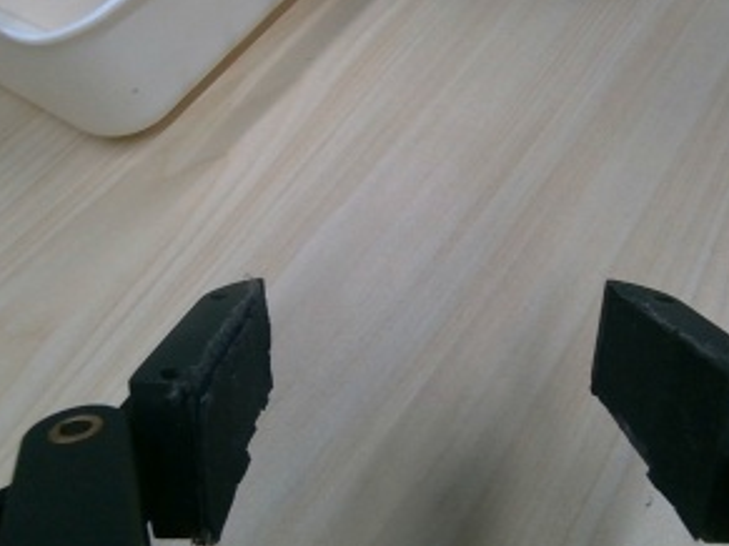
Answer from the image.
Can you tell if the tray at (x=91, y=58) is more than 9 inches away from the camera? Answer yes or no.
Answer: No
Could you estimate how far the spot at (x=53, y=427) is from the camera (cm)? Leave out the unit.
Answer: 6.9
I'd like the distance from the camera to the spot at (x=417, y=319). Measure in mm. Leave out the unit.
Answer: 157
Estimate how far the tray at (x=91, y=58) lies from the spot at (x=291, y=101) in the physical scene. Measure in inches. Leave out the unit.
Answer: 2.6
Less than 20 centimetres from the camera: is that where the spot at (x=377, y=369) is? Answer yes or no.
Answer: Yes
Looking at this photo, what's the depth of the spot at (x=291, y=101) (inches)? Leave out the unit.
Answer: 8.1
